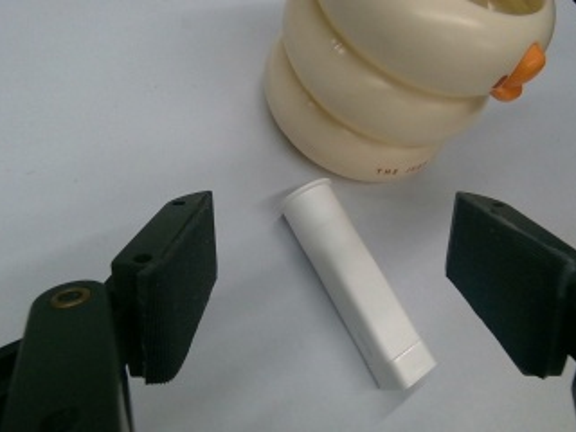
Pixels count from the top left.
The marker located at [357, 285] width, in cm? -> To fit around the marker located at [357, 285], the fingers should spread 2.3 cm.
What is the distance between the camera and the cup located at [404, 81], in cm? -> The depth of the cup located at [404, 81] is 14.2 cm.
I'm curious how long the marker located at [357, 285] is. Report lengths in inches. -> In the real world, the longest dimension of the marker located at [357, 285] is about 3.4 in.
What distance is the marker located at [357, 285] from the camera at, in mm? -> The range from the camera to the marker located at [357, 285] is 153 mm.
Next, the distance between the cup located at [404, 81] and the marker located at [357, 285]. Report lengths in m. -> distance from the cup located at [404, 81] to the marker located at [357, 285] is roughly 0.078 m
